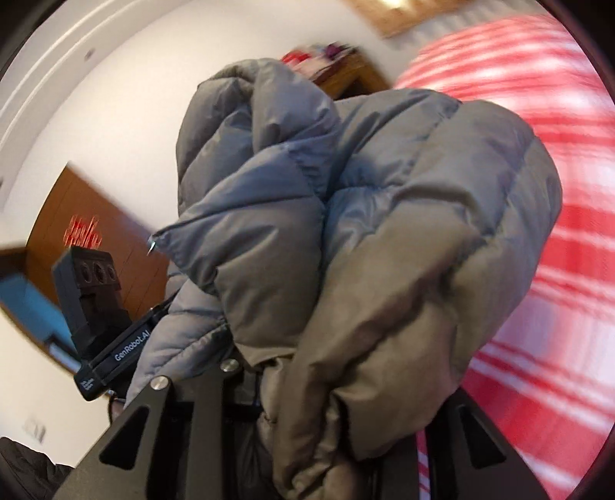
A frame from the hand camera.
> How far from the camera would you say the point at (273, 333) is? Tell me briefly.
I'd estimate 7.0 centimetres.
> Which is farther out, the point at (257, 367) or the point at (137, 260)? Tell me briefly.
The point at (137, 260) is farther.
> Tell me the distance between the camera and the point at (209, 235). Tell me briefly.
It's roughly 6.8 centimetres from the lens.
